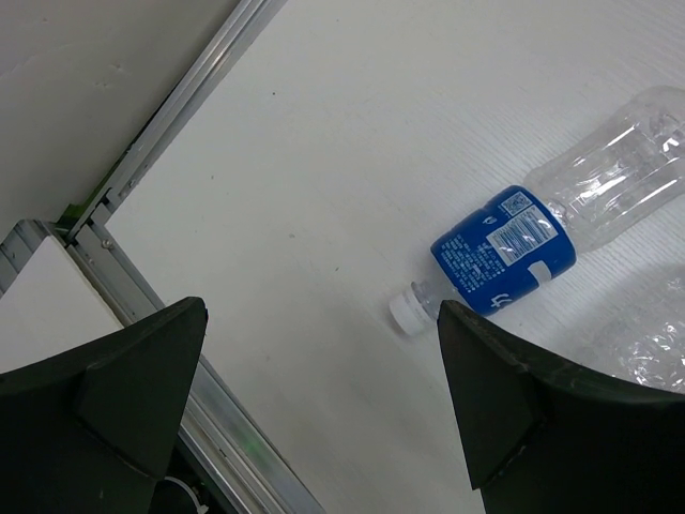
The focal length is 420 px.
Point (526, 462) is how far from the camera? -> ~0.080m
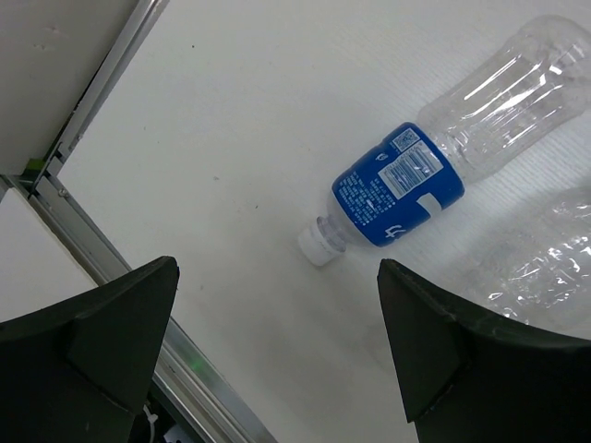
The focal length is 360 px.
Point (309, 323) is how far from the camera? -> ~0.315m
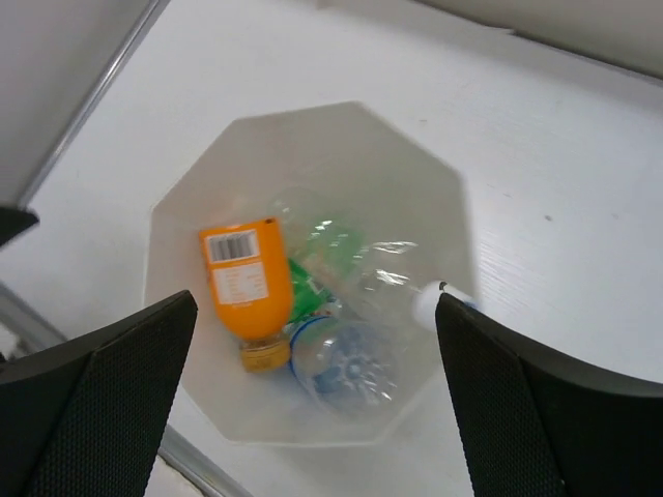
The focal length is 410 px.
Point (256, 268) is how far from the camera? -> ~0.293m
